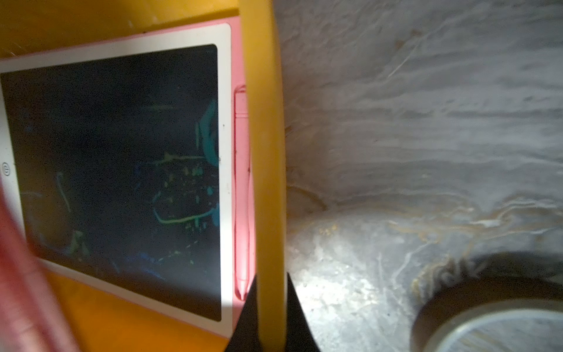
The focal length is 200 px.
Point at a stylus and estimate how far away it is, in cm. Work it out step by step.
Pixel: (241, 115)
Opposite edges: (242, 87), (242, 300)
Apparent span = 300 - 87 = 213 px
Physical span ~ 12.5 cm
Depth = focal length * physical span / apparent span = 200 * 12.5 / 213 = 11.7 cm
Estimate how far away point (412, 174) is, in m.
0.103
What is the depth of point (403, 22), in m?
0.096
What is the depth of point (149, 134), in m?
0.134
